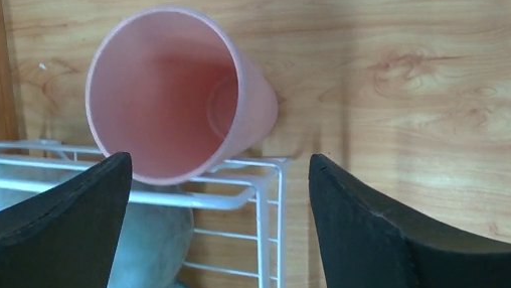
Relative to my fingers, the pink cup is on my left.
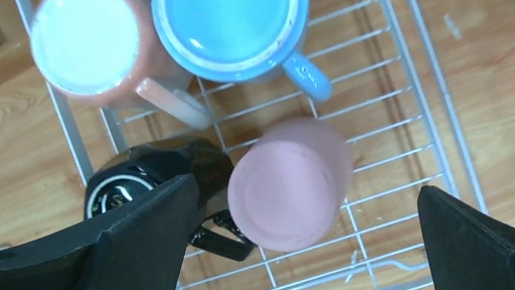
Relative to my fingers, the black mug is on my left.
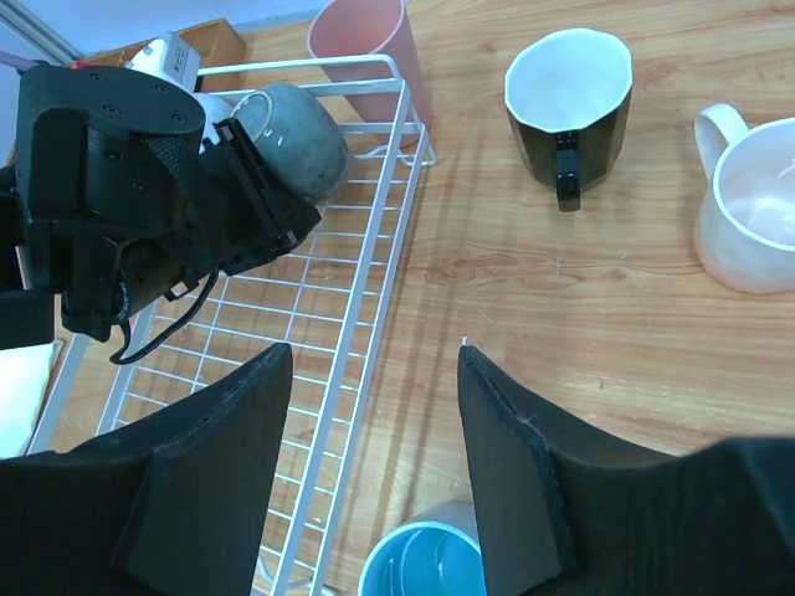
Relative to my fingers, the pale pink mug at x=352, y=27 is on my left.
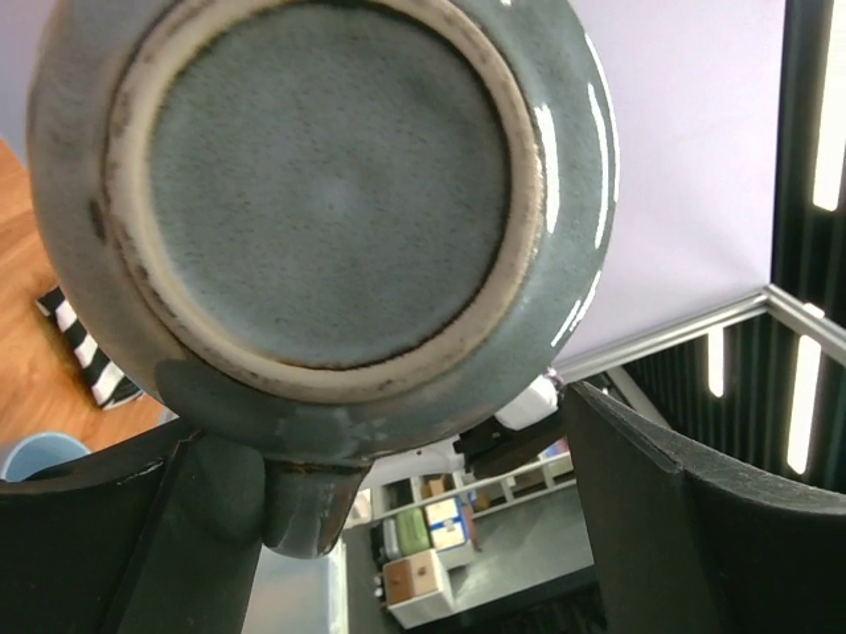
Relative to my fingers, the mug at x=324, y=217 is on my left.
